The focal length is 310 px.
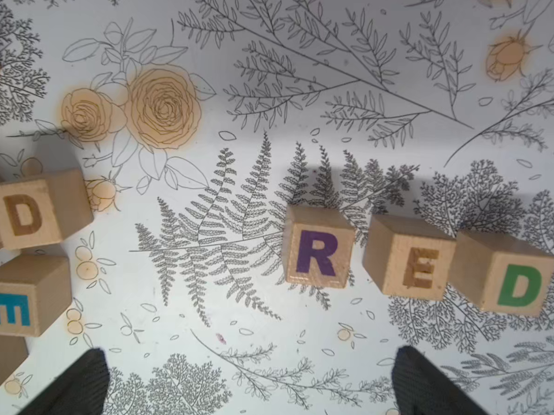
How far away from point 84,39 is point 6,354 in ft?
0.554

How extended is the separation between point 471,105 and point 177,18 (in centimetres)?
15.3

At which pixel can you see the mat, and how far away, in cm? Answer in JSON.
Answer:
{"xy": [230, 51], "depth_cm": 15.0}

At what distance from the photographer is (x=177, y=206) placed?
0.168 m

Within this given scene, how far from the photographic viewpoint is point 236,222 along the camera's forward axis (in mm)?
173

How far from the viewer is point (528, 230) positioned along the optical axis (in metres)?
0.186

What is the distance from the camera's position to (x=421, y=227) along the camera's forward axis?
0.540 ft

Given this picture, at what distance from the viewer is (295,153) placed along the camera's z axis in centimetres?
16.6

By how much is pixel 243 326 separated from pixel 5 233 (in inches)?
5.18

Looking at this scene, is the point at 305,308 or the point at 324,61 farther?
the point at 305,308

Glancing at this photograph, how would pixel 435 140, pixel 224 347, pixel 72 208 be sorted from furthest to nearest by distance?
pixel 224 347, pixel 435 140, pixel 72 208

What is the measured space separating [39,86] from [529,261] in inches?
9.89

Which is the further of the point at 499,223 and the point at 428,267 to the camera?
the point at 499,223

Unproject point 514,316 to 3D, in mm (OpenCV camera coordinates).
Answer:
(136, 58, 200)

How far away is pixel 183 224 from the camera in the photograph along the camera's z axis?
0.171 meters

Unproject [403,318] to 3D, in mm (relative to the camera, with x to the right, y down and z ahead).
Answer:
(73, 60, 195)

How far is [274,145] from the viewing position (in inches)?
6.44

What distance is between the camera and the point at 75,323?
0.181 meters
